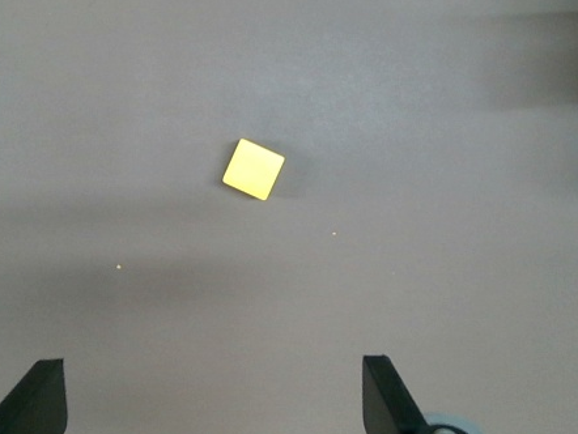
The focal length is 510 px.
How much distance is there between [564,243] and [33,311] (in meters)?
0.603

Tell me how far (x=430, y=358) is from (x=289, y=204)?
0.239m

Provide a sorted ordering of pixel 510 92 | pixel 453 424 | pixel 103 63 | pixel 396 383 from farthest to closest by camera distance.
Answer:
pixel 453 424
pixel 510 92
pixel 103 63
pixel 396 383

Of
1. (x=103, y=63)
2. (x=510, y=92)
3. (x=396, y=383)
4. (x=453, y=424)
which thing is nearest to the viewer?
(x=396, y=383)

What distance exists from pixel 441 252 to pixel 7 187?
1.608 feet

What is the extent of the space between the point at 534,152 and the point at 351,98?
21.1cm

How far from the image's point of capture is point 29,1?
1.679 feet

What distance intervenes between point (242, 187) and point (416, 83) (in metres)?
0.222

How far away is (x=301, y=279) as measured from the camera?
576 mm

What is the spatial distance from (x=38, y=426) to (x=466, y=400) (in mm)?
570

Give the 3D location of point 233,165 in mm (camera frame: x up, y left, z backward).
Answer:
(54, 59, -526)

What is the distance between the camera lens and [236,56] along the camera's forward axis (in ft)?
1.761

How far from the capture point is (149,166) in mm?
546

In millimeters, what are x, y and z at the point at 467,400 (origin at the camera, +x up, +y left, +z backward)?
(-209, -203, -610)

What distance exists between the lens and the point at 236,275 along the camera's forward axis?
570mm

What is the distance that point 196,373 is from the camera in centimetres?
58.3

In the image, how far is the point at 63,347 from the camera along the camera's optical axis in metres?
0.567

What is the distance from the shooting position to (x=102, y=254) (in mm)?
556

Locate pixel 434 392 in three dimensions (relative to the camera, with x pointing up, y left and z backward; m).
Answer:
(-0.200, -0.165, -0.606)

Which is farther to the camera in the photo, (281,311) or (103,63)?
(281,311)

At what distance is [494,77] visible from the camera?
1.838 ft

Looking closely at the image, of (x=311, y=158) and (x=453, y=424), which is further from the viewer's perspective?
(x=453, y=424)

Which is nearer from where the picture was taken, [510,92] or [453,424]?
[510,92]
